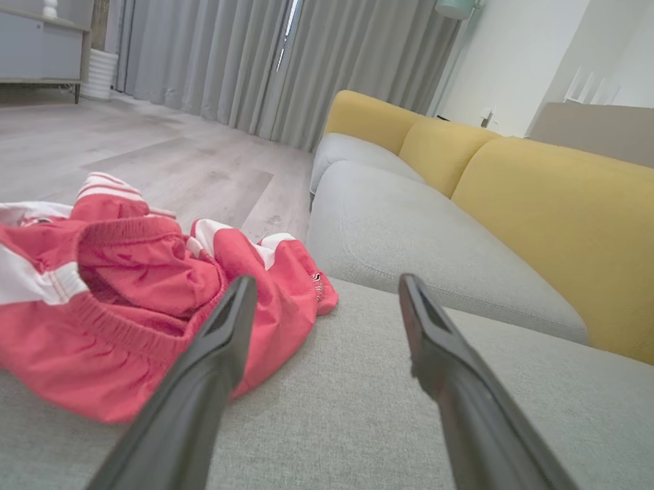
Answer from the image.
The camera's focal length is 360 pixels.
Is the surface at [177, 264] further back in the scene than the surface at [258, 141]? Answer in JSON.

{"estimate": false}

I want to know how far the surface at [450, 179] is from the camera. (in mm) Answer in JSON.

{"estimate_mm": 1729}

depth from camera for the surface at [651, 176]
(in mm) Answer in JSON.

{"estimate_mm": 793}

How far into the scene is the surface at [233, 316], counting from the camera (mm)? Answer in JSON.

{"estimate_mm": 85}

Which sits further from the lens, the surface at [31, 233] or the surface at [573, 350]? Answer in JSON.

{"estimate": "surface at [573, 350]"}

